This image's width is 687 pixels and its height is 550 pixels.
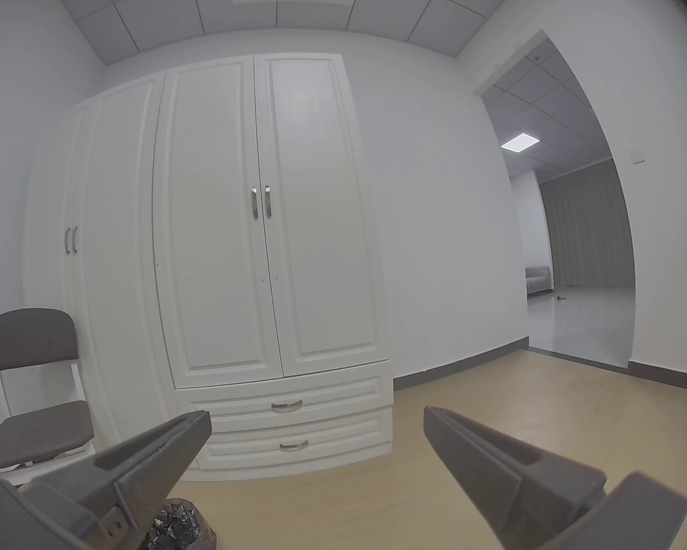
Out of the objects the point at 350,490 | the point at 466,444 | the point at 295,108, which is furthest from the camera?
the point at 295,108

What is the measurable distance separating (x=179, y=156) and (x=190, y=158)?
0.050m

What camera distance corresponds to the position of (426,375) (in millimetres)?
1483

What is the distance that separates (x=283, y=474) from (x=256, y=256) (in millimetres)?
856

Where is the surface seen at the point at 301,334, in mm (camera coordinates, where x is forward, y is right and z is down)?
(753, -139, 199)

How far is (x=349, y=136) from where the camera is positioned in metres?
0.834

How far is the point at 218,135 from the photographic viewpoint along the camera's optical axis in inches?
27.97

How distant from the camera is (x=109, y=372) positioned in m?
0.545

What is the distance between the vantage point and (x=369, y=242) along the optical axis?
2.724ft

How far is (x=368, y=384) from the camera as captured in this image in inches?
31.14

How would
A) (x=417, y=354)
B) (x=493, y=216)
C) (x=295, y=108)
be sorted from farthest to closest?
(x=493, y=216)
(x=417, y=354)
(x=295, y=108)

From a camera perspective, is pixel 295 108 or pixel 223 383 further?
pixel 295 108

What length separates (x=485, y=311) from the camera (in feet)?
5.410

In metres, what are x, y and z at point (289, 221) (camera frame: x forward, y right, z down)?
(0.763, -0.179, -0.181)

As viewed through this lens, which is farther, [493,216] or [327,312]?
[493,216]

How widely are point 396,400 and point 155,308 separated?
1350mm

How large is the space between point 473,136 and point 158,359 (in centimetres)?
255.4

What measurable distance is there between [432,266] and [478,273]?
0.437 m

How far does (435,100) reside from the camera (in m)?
1.653

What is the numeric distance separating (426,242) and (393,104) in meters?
1.058

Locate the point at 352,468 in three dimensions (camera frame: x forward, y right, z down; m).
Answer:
(0.745, 0.059, 0.768)

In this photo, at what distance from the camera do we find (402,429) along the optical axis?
3.252 ft

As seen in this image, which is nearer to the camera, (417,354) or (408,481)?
(408,481)
